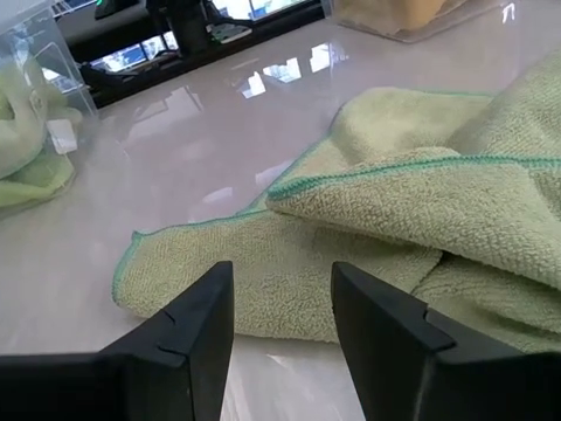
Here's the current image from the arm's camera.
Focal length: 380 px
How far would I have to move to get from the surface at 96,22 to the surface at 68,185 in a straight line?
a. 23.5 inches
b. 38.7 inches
a. 23.5 inches
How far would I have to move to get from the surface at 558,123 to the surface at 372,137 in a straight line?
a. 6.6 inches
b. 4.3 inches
b. 4.3 inches
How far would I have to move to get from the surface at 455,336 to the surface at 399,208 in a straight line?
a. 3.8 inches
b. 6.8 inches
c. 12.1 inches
a. 3.8 inches
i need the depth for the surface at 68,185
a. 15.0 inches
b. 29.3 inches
a. 15.0 inches
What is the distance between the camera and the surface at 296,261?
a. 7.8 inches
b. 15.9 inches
a. 7.8 inches
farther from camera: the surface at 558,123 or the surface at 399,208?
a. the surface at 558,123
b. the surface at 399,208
a. the surface at 558,123
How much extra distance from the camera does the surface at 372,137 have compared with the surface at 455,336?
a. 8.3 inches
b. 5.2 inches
a. 8.3 inches
